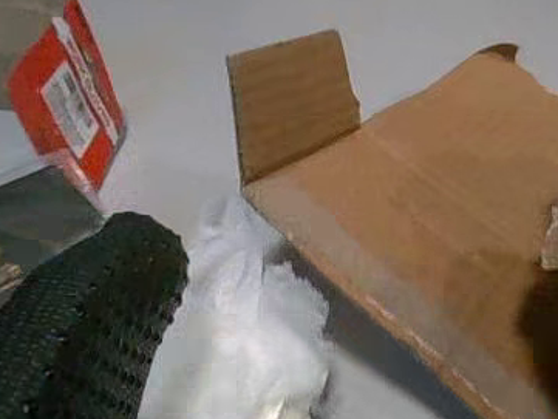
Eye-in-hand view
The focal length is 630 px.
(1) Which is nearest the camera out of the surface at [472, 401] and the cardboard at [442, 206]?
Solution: the surface at [472, 401]
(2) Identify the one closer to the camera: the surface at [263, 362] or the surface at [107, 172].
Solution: the surface at [263, 362]
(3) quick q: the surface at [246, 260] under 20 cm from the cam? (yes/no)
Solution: yes
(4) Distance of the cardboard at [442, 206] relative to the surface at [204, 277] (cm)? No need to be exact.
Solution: approximately 7 cm
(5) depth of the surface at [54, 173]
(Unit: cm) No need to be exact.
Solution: approximately 16 cm
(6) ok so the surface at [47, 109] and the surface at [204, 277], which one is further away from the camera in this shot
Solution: the surface at [47, 109]
